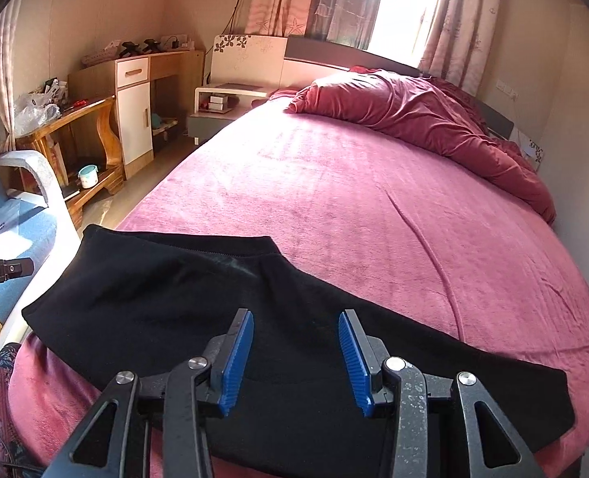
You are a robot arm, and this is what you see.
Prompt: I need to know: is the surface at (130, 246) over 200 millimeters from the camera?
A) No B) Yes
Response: B

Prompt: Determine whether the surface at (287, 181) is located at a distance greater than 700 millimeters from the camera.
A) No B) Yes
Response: A

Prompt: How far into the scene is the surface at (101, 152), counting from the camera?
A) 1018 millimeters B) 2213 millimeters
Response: A

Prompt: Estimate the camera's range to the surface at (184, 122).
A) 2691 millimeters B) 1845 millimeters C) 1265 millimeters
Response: B

